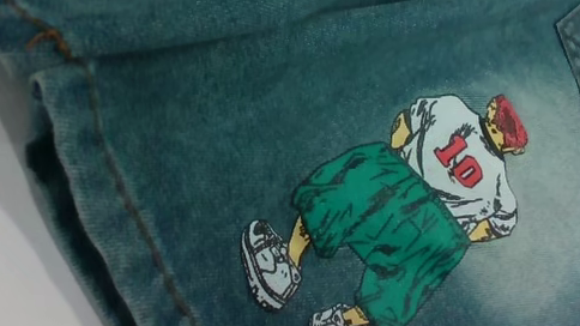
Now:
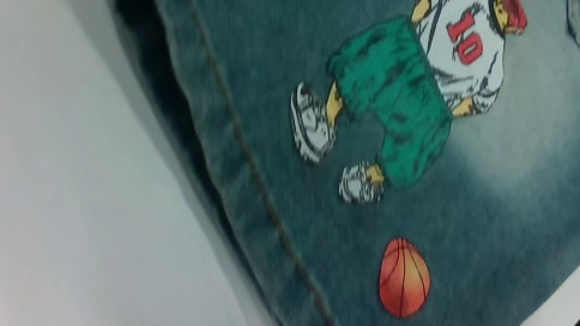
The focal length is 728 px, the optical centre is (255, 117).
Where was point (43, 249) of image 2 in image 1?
out of view
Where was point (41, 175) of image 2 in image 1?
out of view
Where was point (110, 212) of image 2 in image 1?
out of view
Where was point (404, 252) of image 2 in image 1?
out of view
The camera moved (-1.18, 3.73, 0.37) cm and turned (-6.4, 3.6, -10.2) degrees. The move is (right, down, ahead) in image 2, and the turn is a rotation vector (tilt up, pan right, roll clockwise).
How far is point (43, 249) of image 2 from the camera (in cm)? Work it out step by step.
In image 1: out of view, so can't triangulate
Depth by eye ≈ 16.3 cm
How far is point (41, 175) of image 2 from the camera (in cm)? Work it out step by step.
In image 1: out of view, so can't triangulate
Depth by eye ≈ 16.5 cm
